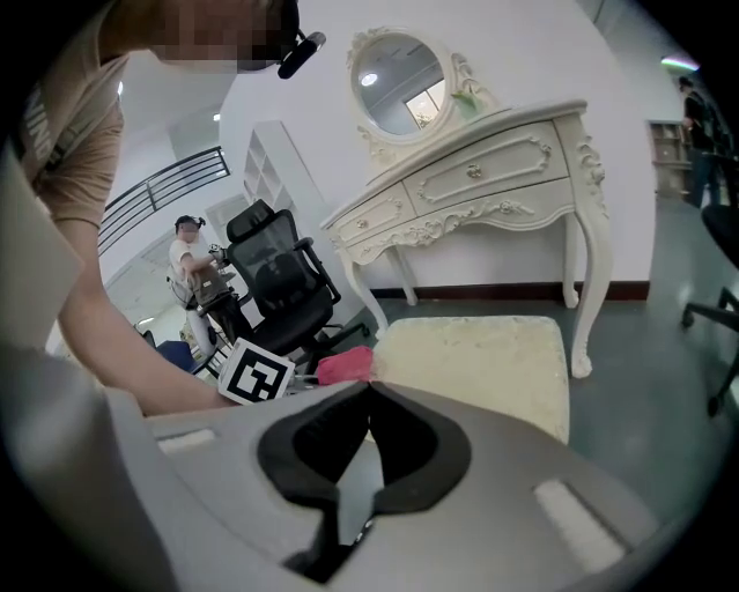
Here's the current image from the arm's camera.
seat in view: yes
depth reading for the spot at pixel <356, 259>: 0.777 m
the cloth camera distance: 0.286 m
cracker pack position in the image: no cracker pack in view
